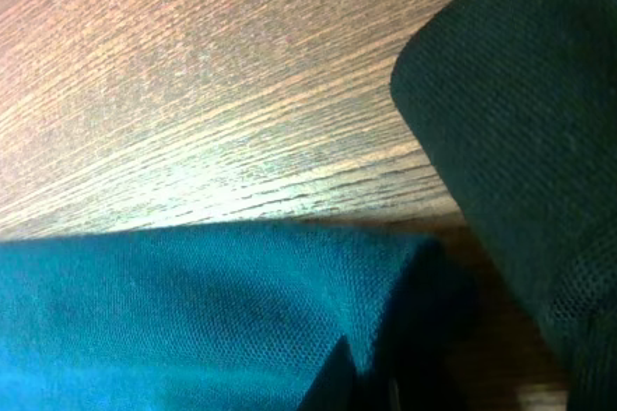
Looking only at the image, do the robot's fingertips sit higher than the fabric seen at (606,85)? no
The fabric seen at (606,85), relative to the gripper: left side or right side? right
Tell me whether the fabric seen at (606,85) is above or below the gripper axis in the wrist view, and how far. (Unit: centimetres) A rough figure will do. 6 cm up
